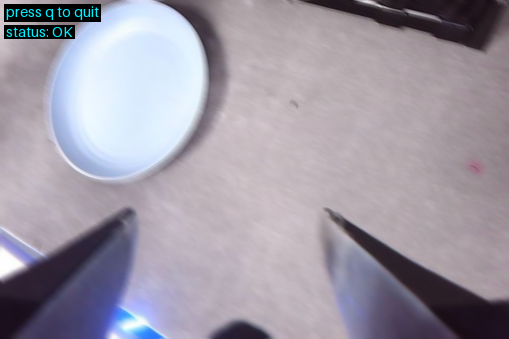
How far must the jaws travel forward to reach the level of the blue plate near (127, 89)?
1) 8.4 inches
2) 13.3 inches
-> 2
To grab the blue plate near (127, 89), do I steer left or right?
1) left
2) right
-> 1
